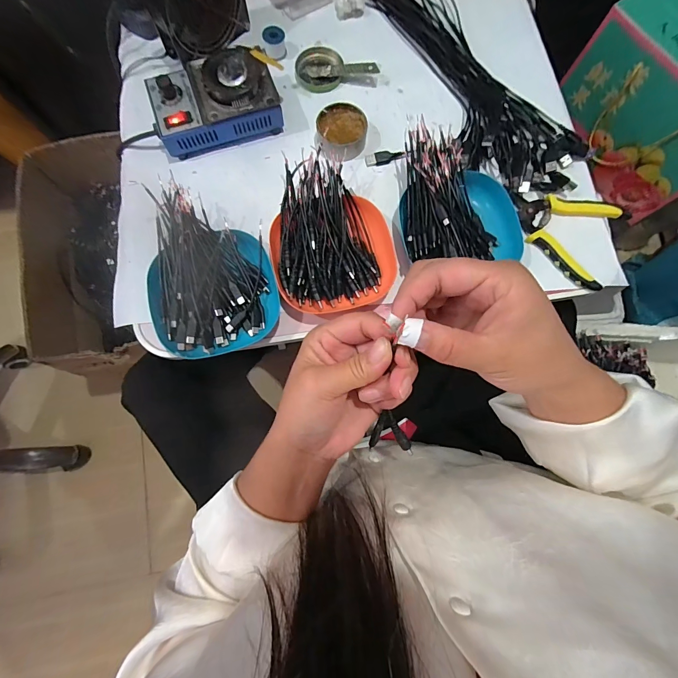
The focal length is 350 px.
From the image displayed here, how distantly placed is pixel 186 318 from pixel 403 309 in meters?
0.28

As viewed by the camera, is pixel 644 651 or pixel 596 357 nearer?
pixel 644 651

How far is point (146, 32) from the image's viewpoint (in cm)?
49.2

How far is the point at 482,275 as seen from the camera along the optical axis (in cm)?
19.8

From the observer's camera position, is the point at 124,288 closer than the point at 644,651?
No

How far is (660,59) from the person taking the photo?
0.57 metres

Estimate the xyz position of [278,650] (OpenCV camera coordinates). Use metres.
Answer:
(-0.032, 0.165, 0.186)

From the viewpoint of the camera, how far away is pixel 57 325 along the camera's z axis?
0.70 m

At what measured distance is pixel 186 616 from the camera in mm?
267

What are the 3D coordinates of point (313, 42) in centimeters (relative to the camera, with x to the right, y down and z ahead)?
(-3.5, -42.0, 49.9)

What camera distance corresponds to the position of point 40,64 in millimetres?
624

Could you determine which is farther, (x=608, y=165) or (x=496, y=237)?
(x=608, y=165)

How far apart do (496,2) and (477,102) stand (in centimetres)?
20.6

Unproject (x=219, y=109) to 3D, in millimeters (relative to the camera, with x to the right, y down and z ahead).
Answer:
(-144, -276, 424)

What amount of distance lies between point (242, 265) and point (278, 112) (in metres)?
0.20

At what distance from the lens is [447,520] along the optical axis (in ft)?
0.81

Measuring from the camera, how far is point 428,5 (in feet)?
1.69

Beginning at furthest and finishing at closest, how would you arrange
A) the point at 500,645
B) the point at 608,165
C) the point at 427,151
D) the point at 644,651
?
the point at 608,165 > the point at 427,151 > the point at 500,645 > the point at 644,651

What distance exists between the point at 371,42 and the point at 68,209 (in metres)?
0.70

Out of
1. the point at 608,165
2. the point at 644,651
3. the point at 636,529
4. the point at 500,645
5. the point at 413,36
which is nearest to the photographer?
the point at 644,651

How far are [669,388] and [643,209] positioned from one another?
0.38 meters

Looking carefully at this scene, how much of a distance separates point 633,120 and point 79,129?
1.12 meters

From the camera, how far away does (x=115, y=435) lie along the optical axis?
0.88 meters
